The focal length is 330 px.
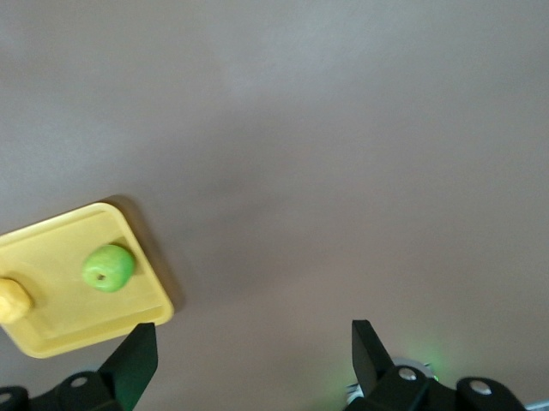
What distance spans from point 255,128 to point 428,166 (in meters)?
0.298

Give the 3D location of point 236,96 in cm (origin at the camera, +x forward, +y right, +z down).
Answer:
(52.1, -6.3, -17.4)

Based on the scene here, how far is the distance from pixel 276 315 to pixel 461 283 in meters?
0.369

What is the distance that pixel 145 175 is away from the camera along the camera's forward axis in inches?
22.33

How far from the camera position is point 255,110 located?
1.733 ft

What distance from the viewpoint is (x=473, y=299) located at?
654 millimetres

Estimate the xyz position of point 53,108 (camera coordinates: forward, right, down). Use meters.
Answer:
(0.528, -0.358, -0.159)

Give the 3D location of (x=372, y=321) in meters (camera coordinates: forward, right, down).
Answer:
(0.674, 0.196, 0.234)

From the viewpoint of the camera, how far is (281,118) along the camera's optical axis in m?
0.533

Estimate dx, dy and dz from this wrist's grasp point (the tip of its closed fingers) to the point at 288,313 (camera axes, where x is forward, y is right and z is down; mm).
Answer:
(504, 35, 156)

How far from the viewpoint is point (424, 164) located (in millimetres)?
558

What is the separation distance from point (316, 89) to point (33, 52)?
0.435m

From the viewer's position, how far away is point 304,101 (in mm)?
523

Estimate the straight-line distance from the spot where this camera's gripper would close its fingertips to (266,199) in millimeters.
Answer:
425

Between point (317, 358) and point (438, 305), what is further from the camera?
point (317, 358)

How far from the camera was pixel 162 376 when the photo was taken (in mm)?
730

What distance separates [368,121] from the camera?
0.533m

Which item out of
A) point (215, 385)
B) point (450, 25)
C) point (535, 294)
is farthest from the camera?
point (215, 385)

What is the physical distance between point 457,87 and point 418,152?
0.372 feet

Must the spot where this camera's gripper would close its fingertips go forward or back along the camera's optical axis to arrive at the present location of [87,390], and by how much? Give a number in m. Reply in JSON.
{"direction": "back", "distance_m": 0.065}

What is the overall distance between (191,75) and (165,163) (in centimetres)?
14.9

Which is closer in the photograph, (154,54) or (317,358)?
(154,54)

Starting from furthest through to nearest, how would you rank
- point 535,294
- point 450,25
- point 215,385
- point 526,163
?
point 215,385 → point 535,294 → point 526,163 → point 450,25

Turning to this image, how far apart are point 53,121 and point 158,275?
0.321m

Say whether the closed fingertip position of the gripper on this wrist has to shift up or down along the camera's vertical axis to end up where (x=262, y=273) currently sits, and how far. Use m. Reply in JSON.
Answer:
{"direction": "down", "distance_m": 0.068}

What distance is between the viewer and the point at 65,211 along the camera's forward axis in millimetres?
592
